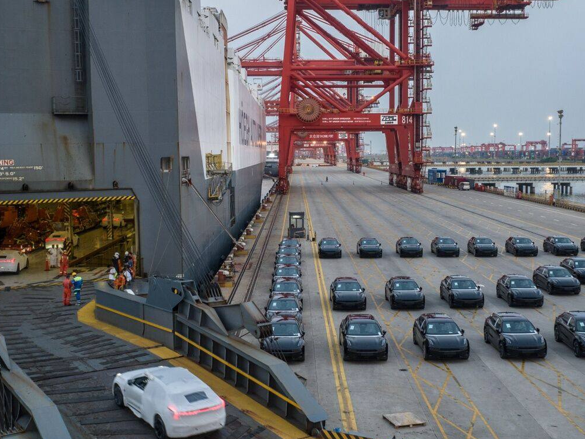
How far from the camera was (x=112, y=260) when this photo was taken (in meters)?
30.3

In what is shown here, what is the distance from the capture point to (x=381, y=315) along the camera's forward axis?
26.6 metres

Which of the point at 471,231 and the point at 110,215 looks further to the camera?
the point at 471,231

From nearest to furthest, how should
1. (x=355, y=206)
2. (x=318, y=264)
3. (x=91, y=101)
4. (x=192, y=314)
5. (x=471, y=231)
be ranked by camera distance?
(x=192, y=314) → (x=91, y=101) → (x=318, y=264) → (x=471, y=231) → (x=355, y=206)

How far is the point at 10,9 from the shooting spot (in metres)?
25.5

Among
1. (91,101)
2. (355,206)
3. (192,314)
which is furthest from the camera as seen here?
(355,206)

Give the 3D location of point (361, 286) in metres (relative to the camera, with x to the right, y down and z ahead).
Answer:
(2.90, 2.79, 28.51)

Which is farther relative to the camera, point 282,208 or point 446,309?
point 282,208

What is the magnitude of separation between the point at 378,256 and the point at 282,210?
3088 centimetres

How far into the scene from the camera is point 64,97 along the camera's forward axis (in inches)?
1036

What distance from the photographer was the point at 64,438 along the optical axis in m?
12.2

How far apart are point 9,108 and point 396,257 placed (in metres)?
22.9

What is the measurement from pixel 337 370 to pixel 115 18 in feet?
51.3

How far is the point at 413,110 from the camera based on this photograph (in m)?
76.7

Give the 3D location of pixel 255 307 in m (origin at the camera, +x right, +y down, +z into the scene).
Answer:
(-1.01, 2.46, 19.20)

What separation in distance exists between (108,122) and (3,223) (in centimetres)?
1539

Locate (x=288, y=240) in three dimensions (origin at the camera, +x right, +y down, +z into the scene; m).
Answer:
(-0.17, 1.21, 39.07)

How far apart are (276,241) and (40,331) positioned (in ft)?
87.0

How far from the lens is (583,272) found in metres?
31.7

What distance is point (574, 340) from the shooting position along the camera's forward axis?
20799mm

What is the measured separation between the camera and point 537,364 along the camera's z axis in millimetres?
20086

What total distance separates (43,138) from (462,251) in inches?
1015

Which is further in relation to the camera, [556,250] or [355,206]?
[355,206]
